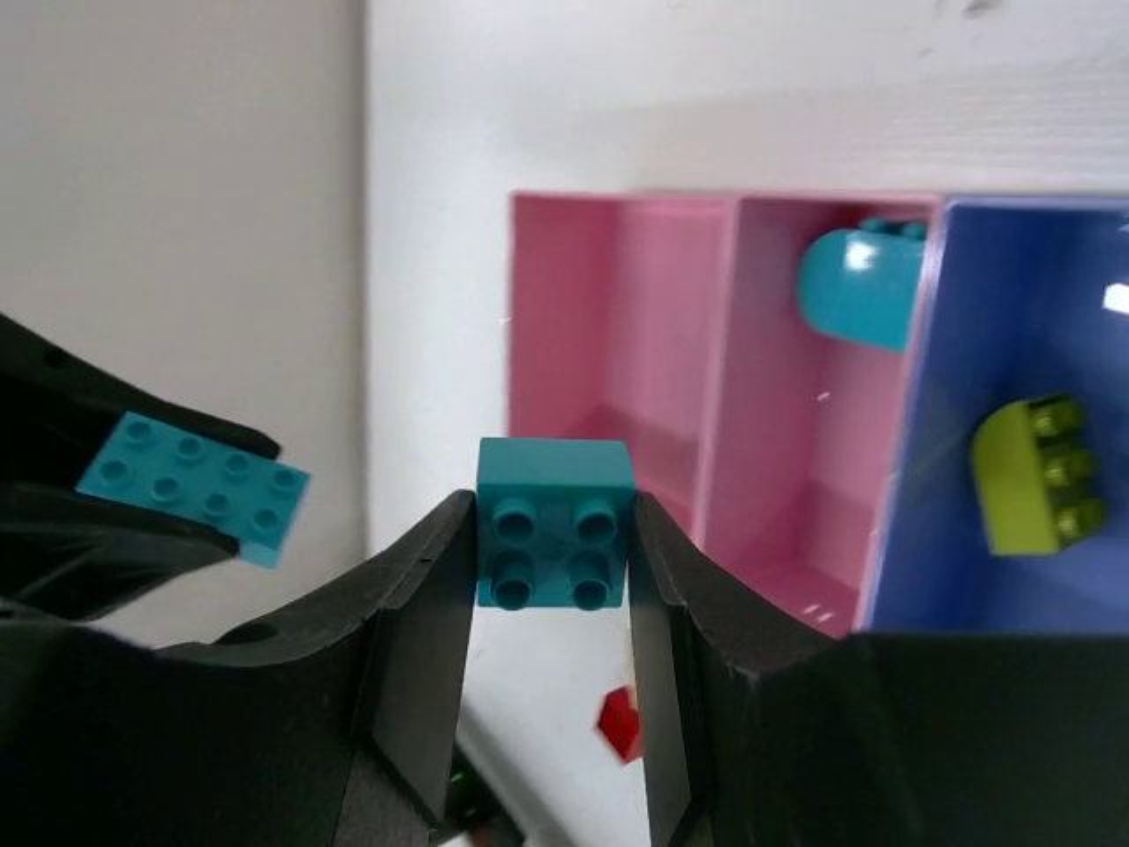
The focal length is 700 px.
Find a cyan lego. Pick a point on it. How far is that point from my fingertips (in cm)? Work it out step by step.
Where the fingertips would meet: at (552, 507), depth ≈ 14.9 cm
Cyan lego: at (154, 466), depth ≈ 22.0 cm
Forward = object depth - fingertip depth = 22.0 - 14.9 = 7.1 cm
Right of the fingertips ≈ -13.0 cm
Down from the fingertips ≈ -0.4 cm
Distance = √(forward² + right² + down²) = √(7.1² + (-13.0)² + (-0.4)²) = 14.8 cm
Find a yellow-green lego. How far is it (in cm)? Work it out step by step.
Location: (1032, 466)
Opposite edges: (1019, 401), (1051, 553)
Size in pixels = √((1051 - 1019)² + (553 - 401)²) = 155 px
Actual size ≈ 4.7 cm
Distance from the camera = focal length · actual size / size in pixels = 700 · 4.7 / 155 = 21.2 cm
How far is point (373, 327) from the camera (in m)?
0.741
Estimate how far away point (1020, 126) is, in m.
0.231
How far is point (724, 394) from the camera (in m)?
0.265
